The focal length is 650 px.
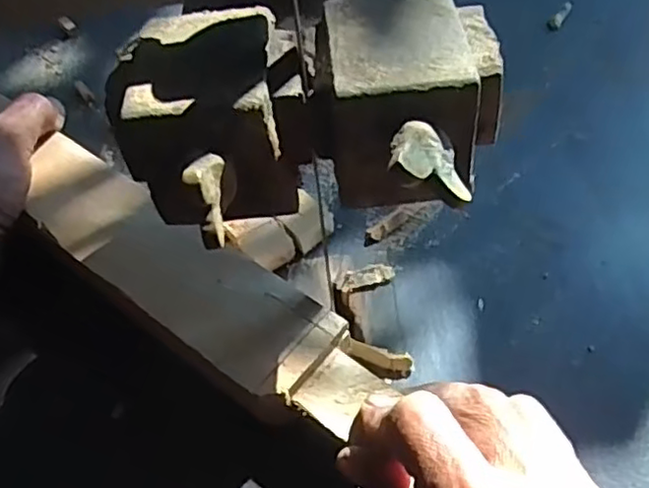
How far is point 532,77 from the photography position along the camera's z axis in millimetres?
415

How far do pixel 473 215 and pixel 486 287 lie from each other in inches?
1.82

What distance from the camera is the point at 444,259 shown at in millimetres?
336

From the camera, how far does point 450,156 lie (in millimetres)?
176

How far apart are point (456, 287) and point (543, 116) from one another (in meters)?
0.137

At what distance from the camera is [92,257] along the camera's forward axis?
0.315 metres

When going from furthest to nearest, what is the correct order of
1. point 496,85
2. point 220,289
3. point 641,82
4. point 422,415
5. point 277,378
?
point 641,82
point 220,289
point 277,378
point 422,415
point 496,85

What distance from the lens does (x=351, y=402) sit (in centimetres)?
26.7

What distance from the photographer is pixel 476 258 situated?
0.334 m

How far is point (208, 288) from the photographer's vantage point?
298mm

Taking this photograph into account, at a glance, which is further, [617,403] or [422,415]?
[617,403]

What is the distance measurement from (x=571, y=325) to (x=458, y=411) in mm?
101

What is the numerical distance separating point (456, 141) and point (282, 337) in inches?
5.17

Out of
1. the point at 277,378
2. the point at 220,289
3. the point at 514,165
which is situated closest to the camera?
the point at 277,378

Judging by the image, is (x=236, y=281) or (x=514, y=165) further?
(x=514, y=165)

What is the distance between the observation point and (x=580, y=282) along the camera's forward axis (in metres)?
0.320

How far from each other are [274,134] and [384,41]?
0.134 ft

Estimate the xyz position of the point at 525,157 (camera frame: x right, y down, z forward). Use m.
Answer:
(0.115, -0.049, 0.374)

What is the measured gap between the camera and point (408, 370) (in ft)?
0.974

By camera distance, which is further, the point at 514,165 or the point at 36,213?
the point at 514,165

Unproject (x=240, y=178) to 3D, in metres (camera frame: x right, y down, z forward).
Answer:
(-0.024, -0.018, 0.186)

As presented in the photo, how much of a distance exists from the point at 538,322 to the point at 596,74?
0.194 meters

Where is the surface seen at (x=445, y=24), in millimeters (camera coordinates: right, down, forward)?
(35, -63, 190)
